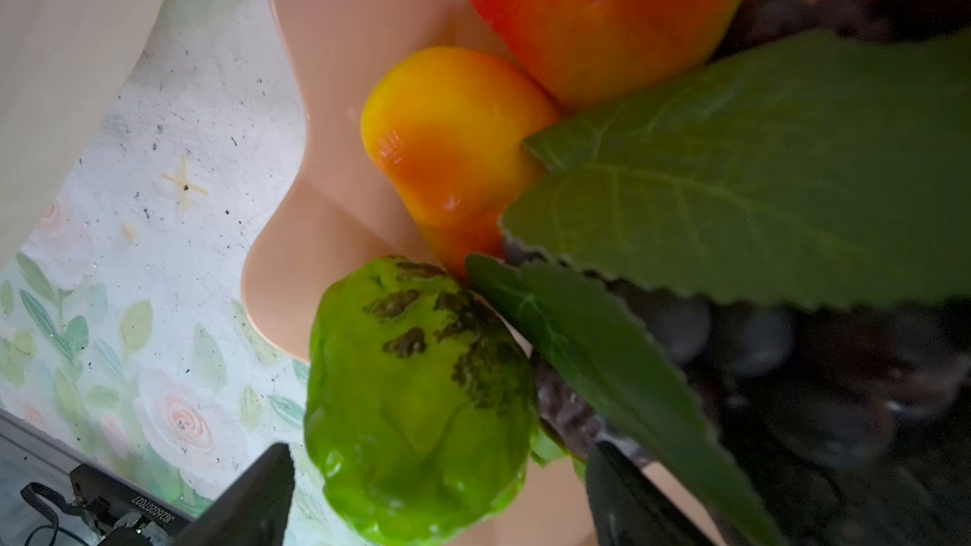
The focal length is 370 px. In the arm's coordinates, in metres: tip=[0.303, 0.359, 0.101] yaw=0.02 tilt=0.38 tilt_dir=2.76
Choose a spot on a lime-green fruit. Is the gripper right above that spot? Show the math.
Lime-green fruit: pixel (419, 406)
Spot straight below the gripper: (436, 463)
Gap right in the image ~ -0.001 m
Gap up in the image ~ 0.024 m
Image right, in the arm's axes = (cos(yaw), sin(yaw)) = (cos(0.02), sin(0.02)) = (1.000, 0.020)
Image up, in the arm's axes = (-sin(yaw), cos(yaw)) = (-0.020, 1.000)
Move = gap right * image right + gap up * image up = -0.001 * (1.000, 0.020) + 0.024 * (-0.020, 1.000) = (-0.001, 0.024) m
Goal = tip + move = (0.303, 0.359) + (-0.001, 0.024) = (0.302, 0.383) m
Distance to move = sqrt((-0.001)**2 + 0.024**2) = 0.024 m
Lined up (within 0.02 m)? 0.024 >= 0.02, so no
